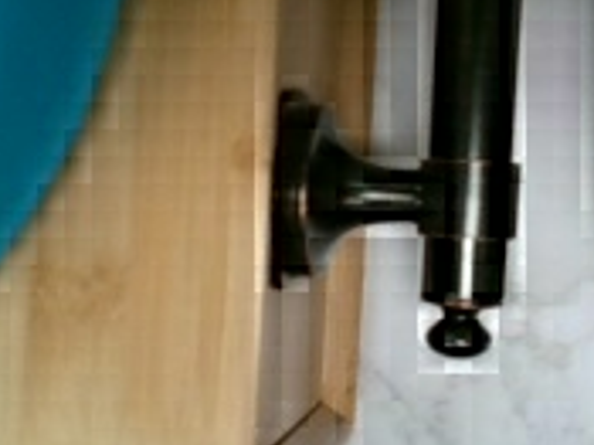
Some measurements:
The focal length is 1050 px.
Question: Please tell me whether the handle at column 476, row 59 or pixel column 375, row 429 is farther from the camera.
Answer: Pixel column 375, row 429

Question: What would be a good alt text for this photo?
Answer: Close-up of a dark metal bar handle mounted on the edge of a light wooden piece.

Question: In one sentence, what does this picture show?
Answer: It shows a dark metal handle attached to light-coloured wood, with a curved blue object at the upper left and a marbled surface behind.

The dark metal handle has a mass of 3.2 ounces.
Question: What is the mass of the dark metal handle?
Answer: 3.2 ounces

Question: Tell me how much more distant pixel column 582, row 8 is than pixel column 256, row 188.
Answer: 104mm

Question: Tell me the distance from the viewpoint to pixel column 8, row 385.
Answer: 239mm

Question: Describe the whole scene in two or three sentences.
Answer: A dark metal bar with a round knob at its end is held by a flared mount against the side of a light wooden surface. Part of a blue object with a curved edge shows in the upper left corner. A pale, marbled surface fills the right side of the background.

Question: I'd like the distance from the camera to pixel column 568, row 395.
Answer: 335mm

